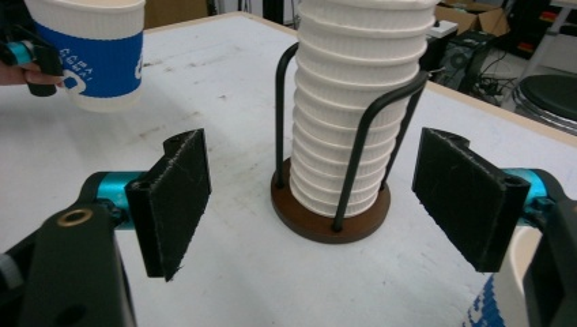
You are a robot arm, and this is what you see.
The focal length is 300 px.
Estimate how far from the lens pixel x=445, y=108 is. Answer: Pixel x=445, y=108 sits about 40.0 centimeters away.
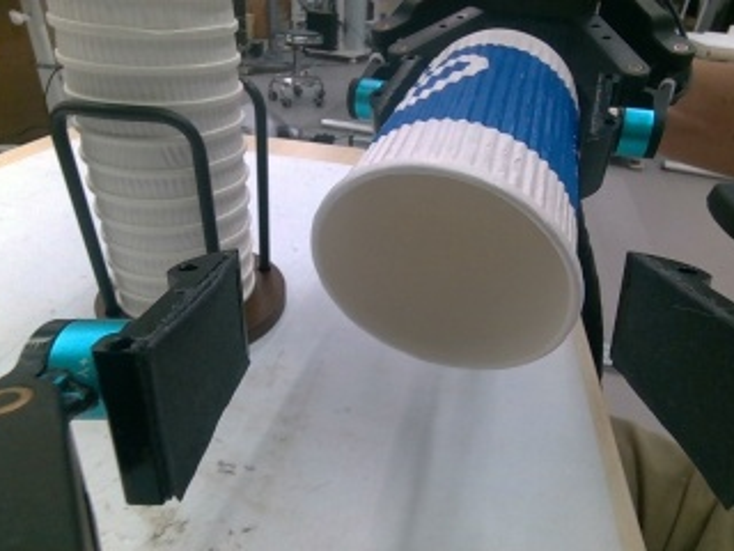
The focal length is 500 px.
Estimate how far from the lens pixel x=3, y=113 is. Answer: Pixel x=3, y=113 sits about 217.5 centimeters away.
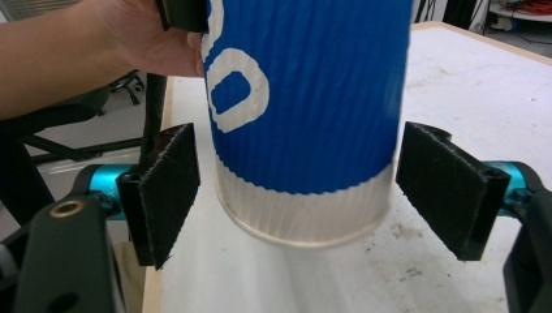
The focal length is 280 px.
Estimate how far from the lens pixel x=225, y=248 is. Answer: Pixel x=225, y=248 sits about 20.9 centimeters away.
